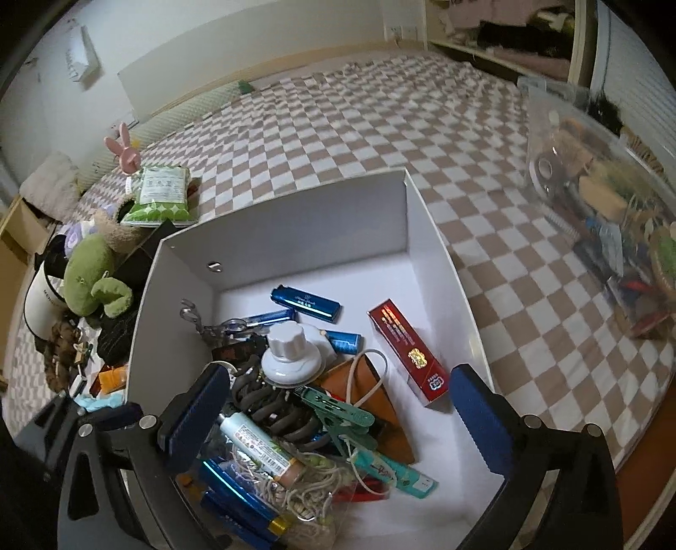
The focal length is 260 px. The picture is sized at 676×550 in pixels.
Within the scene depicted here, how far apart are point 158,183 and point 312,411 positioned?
1.567 feet

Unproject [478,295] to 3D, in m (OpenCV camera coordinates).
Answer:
(0.157, 0.005, 0.267)

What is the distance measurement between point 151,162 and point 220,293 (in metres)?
0.738

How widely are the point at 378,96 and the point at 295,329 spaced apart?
68.2 centimetres

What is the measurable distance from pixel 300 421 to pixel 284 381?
0.034 metres

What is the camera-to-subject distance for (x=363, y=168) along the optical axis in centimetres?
40.8

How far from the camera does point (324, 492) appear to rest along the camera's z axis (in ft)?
0.504

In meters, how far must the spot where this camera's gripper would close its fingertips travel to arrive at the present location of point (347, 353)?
0.124

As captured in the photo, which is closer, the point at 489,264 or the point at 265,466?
the point at 265,466

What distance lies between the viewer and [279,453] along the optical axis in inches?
5.99

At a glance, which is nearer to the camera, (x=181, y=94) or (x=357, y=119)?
(x=357, y=119)

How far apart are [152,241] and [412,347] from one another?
0.369 metres

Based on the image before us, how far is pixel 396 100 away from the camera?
0.539 meters

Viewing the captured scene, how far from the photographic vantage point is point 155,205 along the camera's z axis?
0.355 m

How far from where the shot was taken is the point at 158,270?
0.723 ft

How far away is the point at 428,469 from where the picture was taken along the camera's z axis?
18.4 cm

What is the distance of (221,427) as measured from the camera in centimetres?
16.6

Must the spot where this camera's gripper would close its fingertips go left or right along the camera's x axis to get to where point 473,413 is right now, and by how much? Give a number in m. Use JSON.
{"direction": "right", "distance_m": 0.050}

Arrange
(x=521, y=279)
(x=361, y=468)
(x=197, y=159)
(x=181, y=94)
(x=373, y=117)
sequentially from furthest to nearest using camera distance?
(x=181, y=94) → (x=197, y=159) → (x=373, y=117) → (x=521, y=279) → (x=361, y=468)

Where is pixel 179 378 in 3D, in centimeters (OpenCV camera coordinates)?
(-16.4, 8.9, 22.0)

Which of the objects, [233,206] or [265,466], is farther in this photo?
[233,206]

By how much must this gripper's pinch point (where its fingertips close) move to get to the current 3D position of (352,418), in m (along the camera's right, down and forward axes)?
(0.006, 0.042, 0.020)

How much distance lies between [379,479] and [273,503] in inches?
3.56

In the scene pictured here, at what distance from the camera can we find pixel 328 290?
0.295 meters

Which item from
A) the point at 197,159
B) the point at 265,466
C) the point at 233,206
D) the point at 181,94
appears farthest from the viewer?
the point at 181,94

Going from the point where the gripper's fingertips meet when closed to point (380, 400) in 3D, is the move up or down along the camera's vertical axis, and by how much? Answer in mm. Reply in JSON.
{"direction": "down", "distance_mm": 47}

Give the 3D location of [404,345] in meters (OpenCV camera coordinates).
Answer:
(0.049, 0.041, 0.192)
